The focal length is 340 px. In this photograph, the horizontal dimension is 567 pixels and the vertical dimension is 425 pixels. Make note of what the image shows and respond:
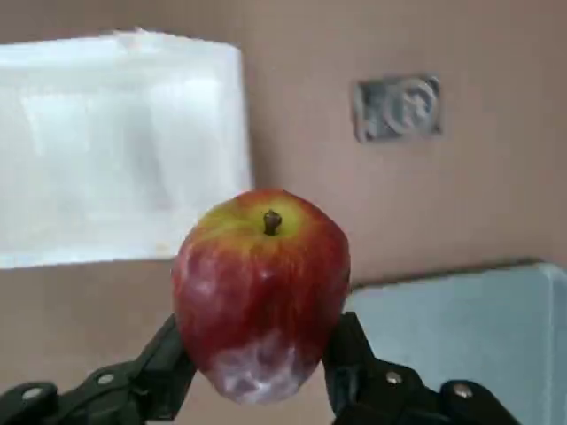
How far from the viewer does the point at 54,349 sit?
400 millimetres

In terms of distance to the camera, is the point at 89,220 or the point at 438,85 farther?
the point at 89,220

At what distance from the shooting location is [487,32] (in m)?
0.32

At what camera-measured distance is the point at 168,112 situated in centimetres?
33.6

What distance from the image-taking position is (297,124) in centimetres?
33.9

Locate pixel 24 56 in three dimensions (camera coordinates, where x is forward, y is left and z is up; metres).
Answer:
(0.227, 0.175, 0.107)

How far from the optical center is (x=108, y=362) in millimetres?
404

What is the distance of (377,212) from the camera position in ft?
1.18

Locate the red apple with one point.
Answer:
[261,297]

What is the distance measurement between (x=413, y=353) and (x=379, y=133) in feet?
0.84

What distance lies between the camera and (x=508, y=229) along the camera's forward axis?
14.20 inches

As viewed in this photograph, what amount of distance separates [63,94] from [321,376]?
1.344 feet

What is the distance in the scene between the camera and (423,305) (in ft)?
1.24

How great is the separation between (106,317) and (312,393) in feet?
0.84

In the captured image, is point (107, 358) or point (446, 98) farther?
point (107, 358)

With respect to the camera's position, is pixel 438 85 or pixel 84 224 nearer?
pixel 438 85

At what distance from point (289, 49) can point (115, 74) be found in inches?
6.13

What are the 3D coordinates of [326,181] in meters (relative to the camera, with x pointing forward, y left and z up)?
(0.351, -0.041, 0.035)
